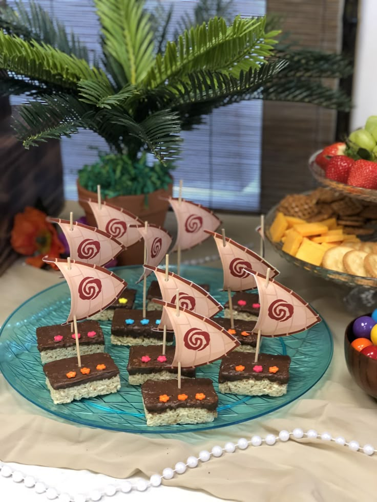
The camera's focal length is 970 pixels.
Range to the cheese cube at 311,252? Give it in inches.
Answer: The cheese cube at 311,252 sits about 49.2 inches away.
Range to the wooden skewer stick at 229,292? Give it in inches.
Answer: The wooden skewer stick at 229,292 sits about 48.1 inches away.
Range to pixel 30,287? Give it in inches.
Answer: Pixel 30,287 sits about 54.1 inches away.
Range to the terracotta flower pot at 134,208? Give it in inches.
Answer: The terracotta flower pot at 134,208 sits about 54.2 inches away.
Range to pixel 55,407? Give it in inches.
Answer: Pixel 55,407 sits about 43.2 inches away.
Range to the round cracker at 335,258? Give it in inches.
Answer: The round cracker at 335,258 sits about 48.2 inches away.
